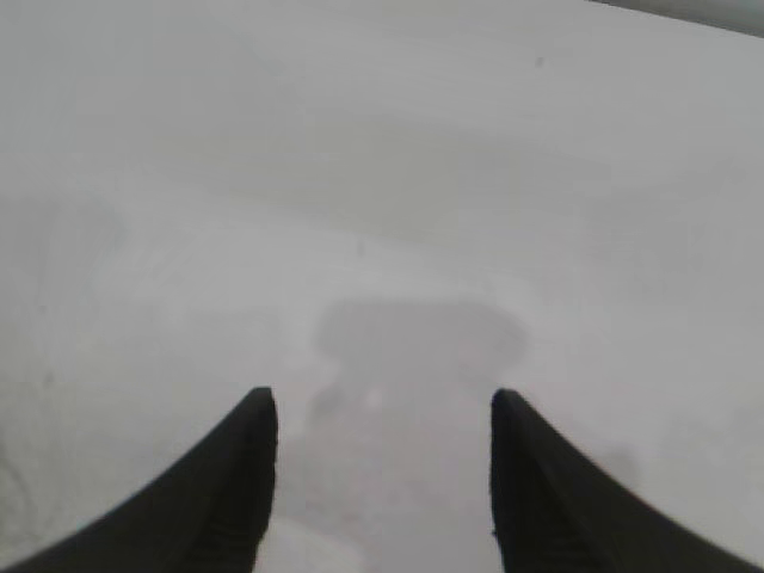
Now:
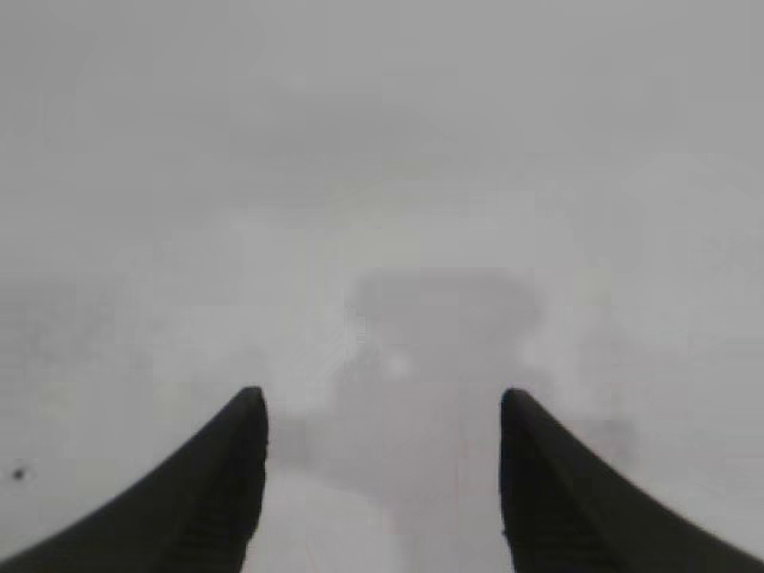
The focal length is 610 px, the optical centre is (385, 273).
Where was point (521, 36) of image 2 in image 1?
out of view
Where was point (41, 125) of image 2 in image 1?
[273, 270]
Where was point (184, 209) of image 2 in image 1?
[409, 414]
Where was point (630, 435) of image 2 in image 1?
out of view
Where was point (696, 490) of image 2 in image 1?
out of view
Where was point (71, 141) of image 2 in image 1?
[301, 298]
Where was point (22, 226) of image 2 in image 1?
[220, 375]
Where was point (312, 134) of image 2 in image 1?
[576, 375]
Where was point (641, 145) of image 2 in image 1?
out of view
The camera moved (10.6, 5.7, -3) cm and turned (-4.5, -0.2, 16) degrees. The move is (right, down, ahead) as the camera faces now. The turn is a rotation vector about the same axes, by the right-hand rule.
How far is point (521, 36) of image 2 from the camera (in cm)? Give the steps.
Match in image 1: out of view, so can't triangulate
Depth ≈ 24.4 cm
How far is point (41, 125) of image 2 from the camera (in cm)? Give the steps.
Match in image 1: (273, 270)
Lens distortion: small
Without the rotation = (273, 270) rotated by (4.5, 0.2, -16) degrees = (272, 253)
Shift in x = 272 - 41 = 231 px
Pixels from centre = 272 - 385 = -113 px
Depth = (focal length · move right - pixels from centre · move ahead) / shift = (610 · 10.6 - (-113) · (-3)) / 231 = (6466 - 339) / 231 = 6127 / 231 = 26.5 cm
